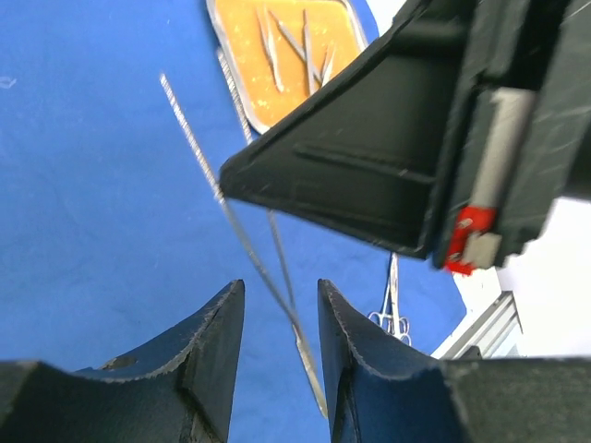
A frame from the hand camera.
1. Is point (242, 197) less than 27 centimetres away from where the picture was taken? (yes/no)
yes
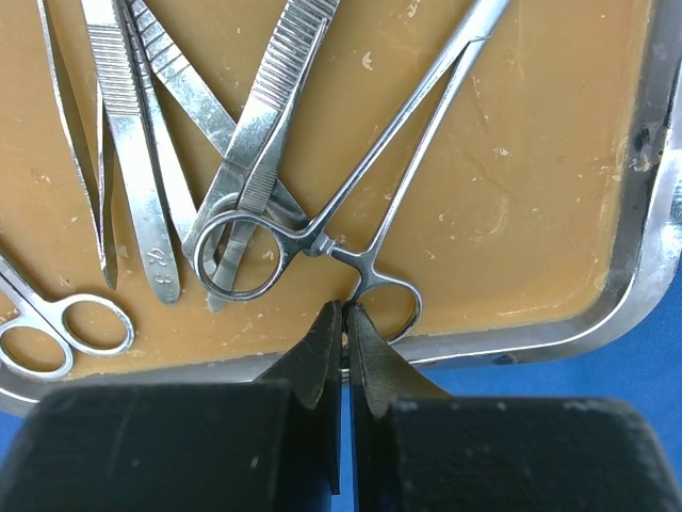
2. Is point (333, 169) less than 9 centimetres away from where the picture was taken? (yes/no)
no
